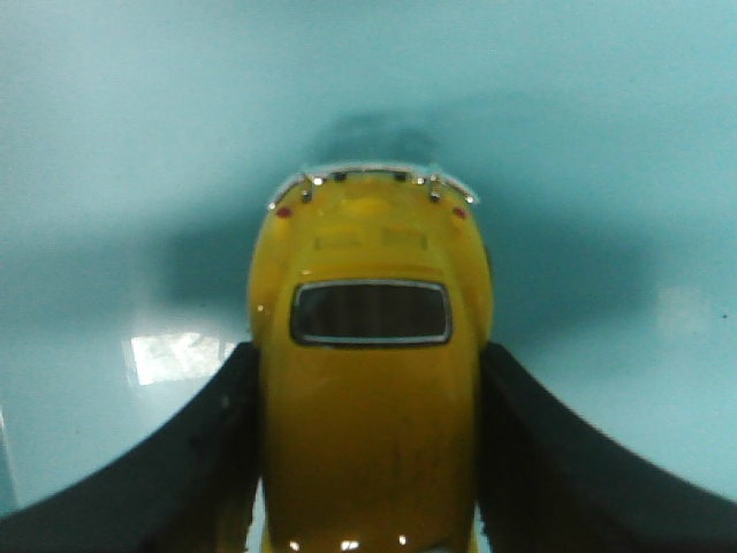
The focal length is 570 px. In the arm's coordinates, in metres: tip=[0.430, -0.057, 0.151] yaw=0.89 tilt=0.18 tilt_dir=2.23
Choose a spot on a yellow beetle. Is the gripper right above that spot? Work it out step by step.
Yellow beetle: pixel (369, 381)
Where the gripper would land: (367, 415)
Offset right in the image ≈ -0.002 m
Offset up in the image ≈ 0.018 m
Image right, in the arm's axes = (cos(yaw), sin(yaw)) = (cos(0.89), sin(0.89)) = (0.629, 0.777)
Image up, in the arm's axes = (-sin(yaw), cos(yaw)) = (-0.777, 0.629)
Move = offset right · image right + offset up · image up = -0.002 · (0.629, 0.777) + 0.018 · (-0.777, 0.629) = (-0.015, 0.010) m
Goal = tip + move = (0.430, -0.057) + (-0.015, 0.010) = (0.415, -0.047) m
Length of the move = √((-0.015)² + 0.010²) = 0.018 m
Lined up (within 0.02 m)? 0.018 < 0.02, so yes
